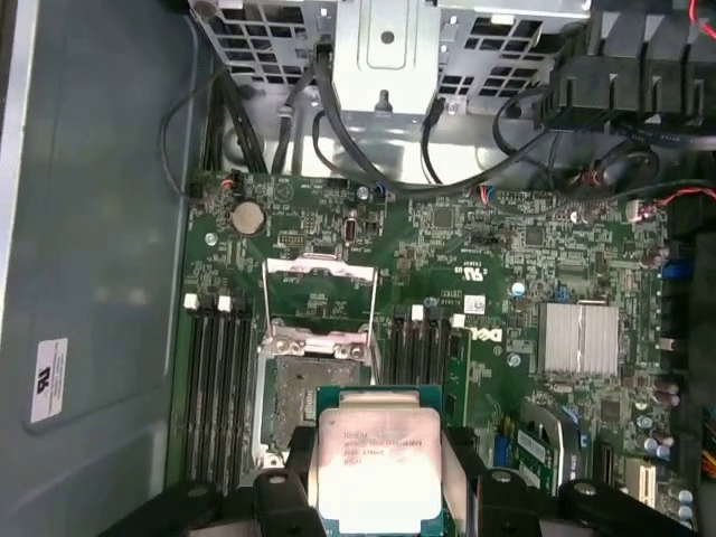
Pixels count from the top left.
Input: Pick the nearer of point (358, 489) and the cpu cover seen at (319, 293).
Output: Out of point (358, 489) and the cpu cover seen at (319, 293), closest to the camera is point (358, 489).
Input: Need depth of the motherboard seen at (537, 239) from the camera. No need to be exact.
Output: The depth at the motherboard seen at (537, 239) is 0.28 meters.
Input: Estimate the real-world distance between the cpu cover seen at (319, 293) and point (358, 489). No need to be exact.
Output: Between the cpu cover seen at (319, 293) and point (358, 489), the distance is 0.14 meters.
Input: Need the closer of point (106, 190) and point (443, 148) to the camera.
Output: Between point (443, 148) and point (106, 190), the nearer to the camera turns out to be point (106, 190).
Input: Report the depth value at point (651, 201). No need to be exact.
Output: The camera is separated from point (651, 201) by 0.28 meters.
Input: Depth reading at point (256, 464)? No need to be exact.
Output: Relative to the camera, point (256, 464) sits at a depth of 0.27 meters.
